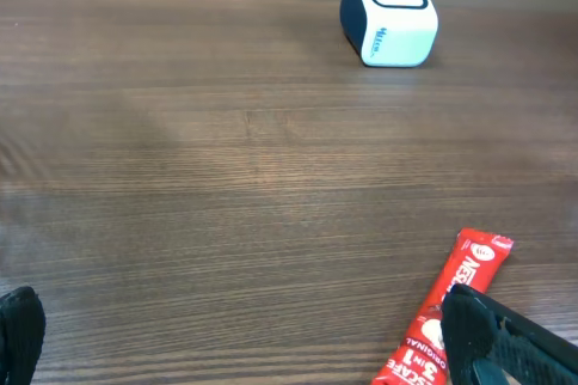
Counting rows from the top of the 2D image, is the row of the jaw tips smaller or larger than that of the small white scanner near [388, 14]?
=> Larger
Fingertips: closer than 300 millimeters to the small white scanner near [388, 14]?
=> No
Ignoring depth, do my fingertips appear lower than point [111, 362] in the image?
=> No
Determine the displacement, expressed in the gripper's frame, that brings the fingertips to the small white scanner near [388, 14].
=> 159 millimeters right, 39 millimeters up and 393 millimeters forward
